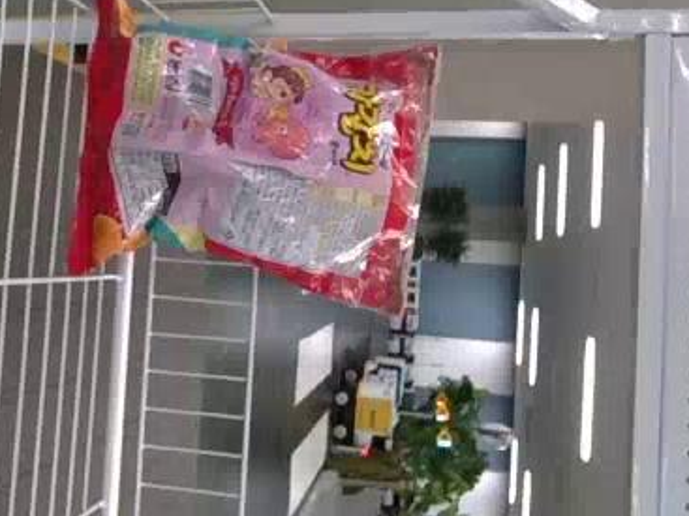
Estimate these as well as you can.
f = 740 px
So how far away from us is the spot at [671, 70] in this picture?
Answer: About 47.7 centimetres.
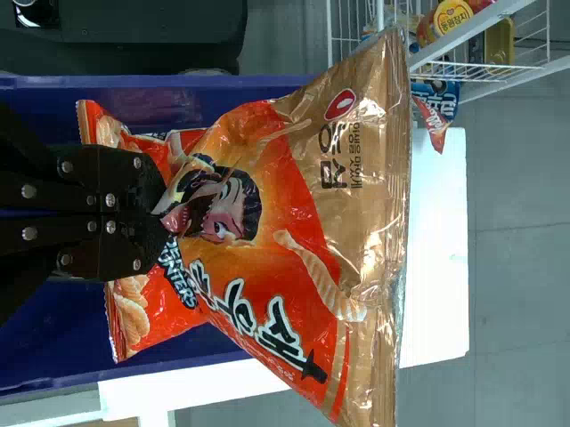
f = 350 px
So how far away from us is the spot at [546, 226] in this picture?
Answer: About 119.9 centimetres.
